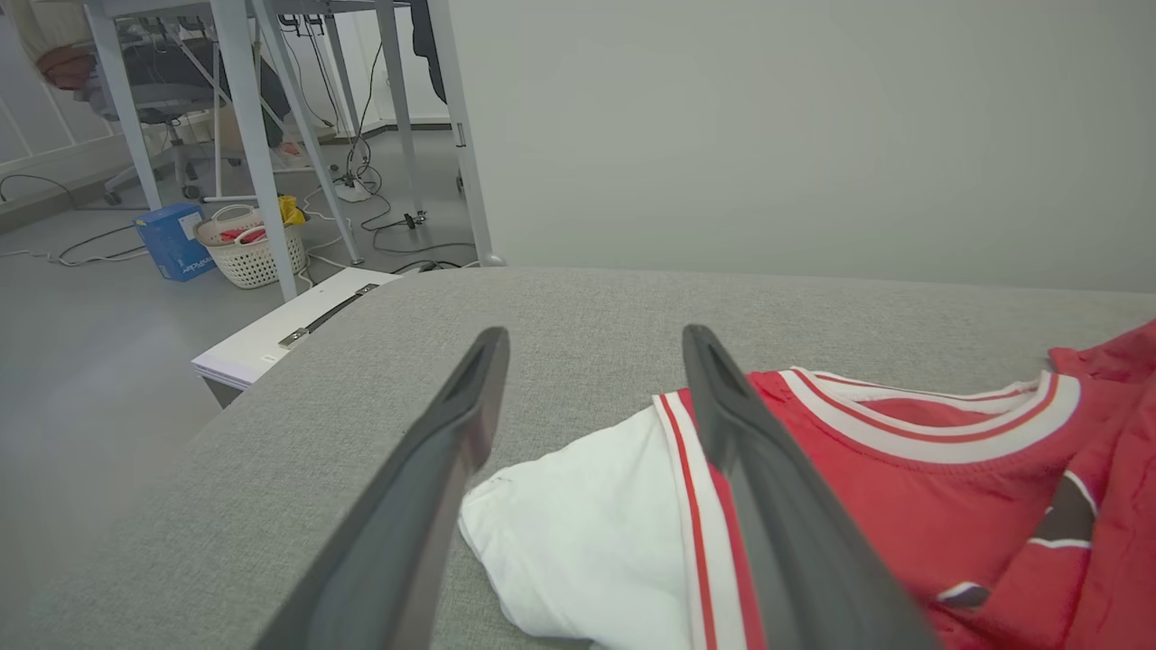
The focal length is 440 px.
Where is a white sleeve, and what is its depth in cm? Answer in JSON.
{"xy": [572, 526], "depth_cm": 20.0}
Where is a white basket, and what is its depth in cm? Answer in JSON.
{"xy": [242, 260], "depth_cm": 118.1}
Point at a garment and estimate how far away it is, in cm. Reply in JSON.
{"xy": [969, 477], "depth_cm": 20.1}
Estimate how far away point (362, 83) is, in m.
2.574
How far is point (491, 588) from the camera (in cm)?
19.0
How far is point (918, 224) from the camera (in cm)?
55.3
